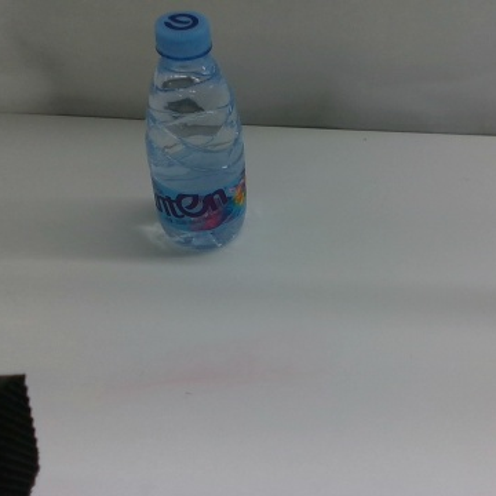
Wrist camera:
Q: State the position of the bottle relative to the fingertips of the gripper as x, y, z values in cm, with the camera axes being x right, y down, z forward.
A: (-5.0, -11.3, 26.8)
